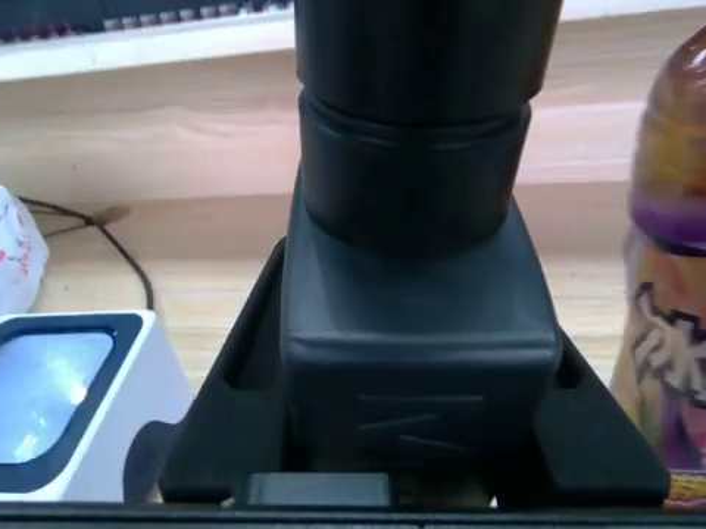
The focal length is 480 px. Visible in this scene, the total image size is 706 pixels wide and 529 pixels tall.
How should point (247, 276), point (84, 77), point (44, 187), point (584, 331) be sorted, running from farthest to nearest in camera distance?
1. point (44, 187)
2. point (84, 77)
3. point (247, 276)
4. point (584, 331)

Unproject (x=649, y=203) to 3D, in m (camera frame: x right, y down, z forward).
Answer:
(0.069, -0.014, 0.113)

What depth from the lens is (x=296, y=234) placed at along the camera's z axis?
0.08 m

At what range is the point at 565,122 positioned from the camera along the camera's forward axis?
428mm

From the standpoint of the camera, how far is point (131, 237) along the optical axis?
0.49 m

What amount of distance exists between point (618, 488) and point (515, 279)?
31mm

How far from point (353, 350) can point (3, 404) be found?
0.735 ft

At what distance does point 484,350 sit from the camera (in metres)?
0.06

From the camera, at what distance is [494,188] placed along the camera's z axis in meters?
0.07

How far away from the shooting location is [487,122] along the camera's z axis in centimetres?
6.1

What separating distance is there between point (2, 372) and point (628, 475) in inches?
10.39

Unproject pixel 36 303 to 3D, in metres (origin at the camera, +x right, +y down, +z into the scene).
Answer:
(-0.274, 0.034, 0.412)

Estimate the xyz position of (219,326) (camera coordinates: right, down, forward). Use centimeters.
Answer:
(-9.7, 4.6, 34.8)

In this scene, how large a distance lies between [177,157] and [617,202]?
17.47 inches

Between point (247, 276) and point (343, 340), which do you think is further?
point (247, 276)

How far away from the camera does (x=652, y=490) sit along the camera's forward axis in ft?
0.21

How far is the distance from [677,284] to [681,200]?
2.0cm

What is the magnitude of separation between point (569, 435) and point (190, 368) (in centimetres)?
28.3

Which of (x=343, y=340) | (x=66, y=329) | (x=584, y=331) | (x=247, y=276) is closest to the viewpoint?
(x=343, y=340)

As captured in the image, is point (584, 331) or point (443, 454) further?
point (584, 331)

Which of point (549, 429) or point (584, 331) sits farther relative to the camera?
point (584, 331)

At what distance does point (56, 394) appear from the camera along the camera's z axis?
213 millimetres

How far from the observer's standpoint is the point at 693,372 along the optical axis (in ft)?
0.38
